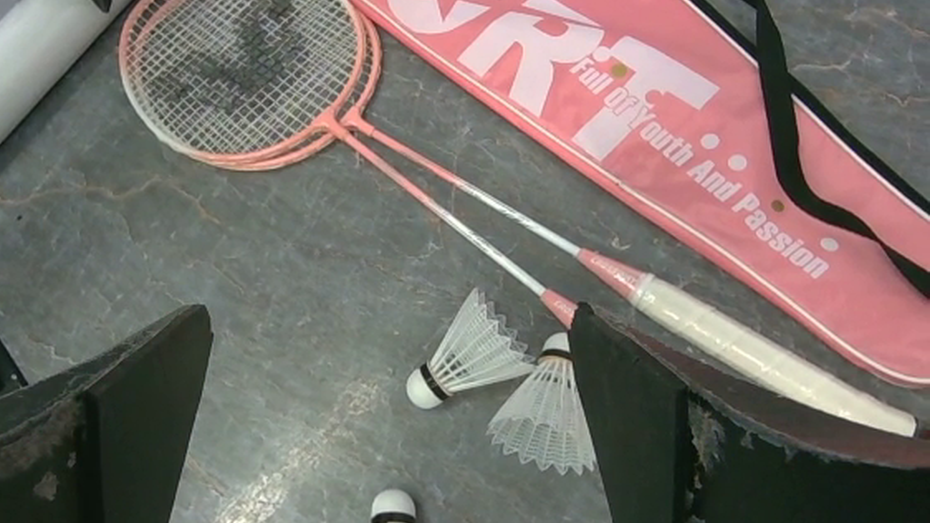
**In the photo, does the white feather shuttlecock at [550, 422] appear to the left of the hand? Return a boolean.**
false

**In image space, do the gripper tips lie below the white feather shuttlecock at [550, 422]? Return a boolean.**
False.

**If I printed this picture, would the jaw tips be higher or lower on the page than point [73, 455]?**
In the picture, the jaw tips appear higher than point [73, 455].

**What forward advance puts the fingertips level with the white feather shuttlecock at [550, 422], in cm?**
About 6.9 cm along the axis.

